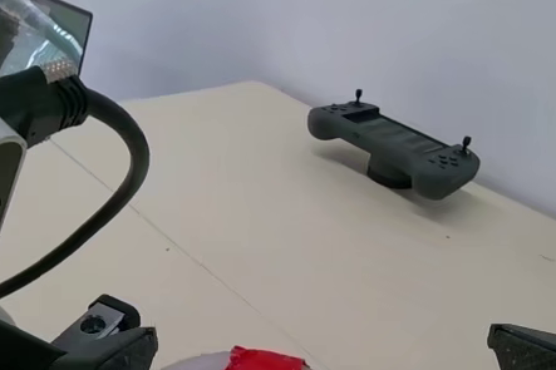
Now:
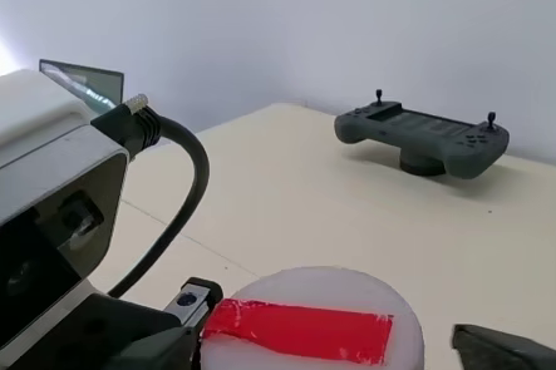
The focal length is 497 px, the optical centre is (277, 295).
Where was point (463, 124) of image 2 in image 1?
[438, 143]
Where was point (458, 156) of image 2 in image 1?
[427, 174]
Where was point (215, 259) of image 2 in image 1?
[156, 239]
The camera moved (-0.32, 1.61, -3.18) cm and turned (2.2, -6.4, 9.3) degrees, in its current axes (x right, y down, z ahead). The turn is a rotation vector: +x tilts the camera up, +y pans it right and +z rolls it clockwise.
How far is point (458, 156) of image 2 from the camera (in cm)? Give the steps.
In image 1: (427, 174)
Lens distortion: small
Without the rotation = (427, 174) rotated by (-2.2, 6.4, -9.3) degrees = (467, 162)
Disparity in x = 467 - 458 = 9 px, too small to triangulate
Depth by eye ≈ 52.6 cm
